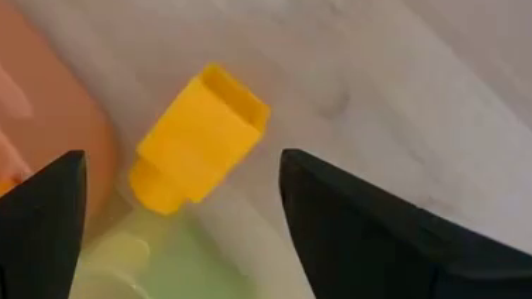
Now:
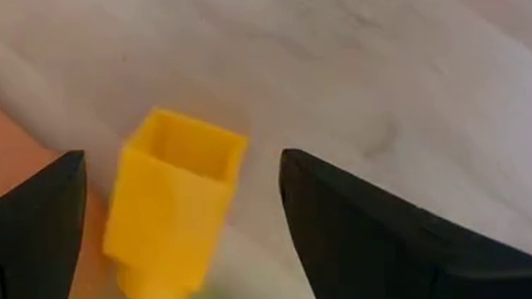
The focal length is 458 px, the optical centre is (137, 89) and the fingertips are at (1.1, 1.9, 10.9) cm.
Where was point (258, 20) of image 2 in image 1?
out of view
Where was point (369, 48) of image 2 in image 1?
[335, 30]
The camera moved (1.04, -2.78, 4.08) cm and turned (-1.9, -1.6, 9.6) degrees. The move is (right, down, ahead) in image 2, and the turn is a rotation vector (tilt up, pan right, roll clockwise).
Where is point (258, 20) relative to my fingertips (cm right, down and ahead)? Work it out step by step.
In image 1: out of view, so can't triangulate
Depth by eye ~ 12.8 cm
Right of the camera = (x - centre x) * depth / focal length = (258 - 137) * 12.8 / 458 = 3.4 cm
Down from the camera = (y - centre y) * depth / focal length = (20 - 89) * 12.8 / 458 = -1.9 cm
Offset = (right, down, depth) - fingertips = (3.4, -1.9, 12.8) - (1.1, 1.9, 10.9) = (2.3, -3.8, 1.9) cm
If I closed now, would that point be between the fingertips? no
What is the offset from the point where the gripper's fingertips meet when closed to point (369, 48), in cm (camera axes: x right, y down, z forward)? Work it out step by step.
In image 1: (335, 30)
Lens distortion: small
With the camera's turn undone = (335, 30) rotated by (1.9, 1.6, -9.6) degrees = (337, -20)
Shift in y = -20 - 48 = -68 px
Pixels from centre = -20 - 89 = -109 px
Depth = (focal length * move down - pixels from centre * move ahead) / shift = (458 * (-2.78) - (-109) * 4.08) / (-68) = (-1273.24 - (-444.72)) / (-68) = -828.52 / (-68) = 12.2 cm
Right of the camera = (x - centre x) * depth / focal length = (369 - 137) * 12.2 / 458 = 6.2 cm
Down from the camera = (y - centre y) * depth / focal length = (48 - 89) * 12.2 / 458 = -1.1 cm
Offset = (right, down, depth) - fingertips = (6.2, -1.1, 12.2) - (1.1, 1.9, 10.9) = (5.1, -3.0, 1.3) cm
If I closed now, would that point be between the fingertips? no
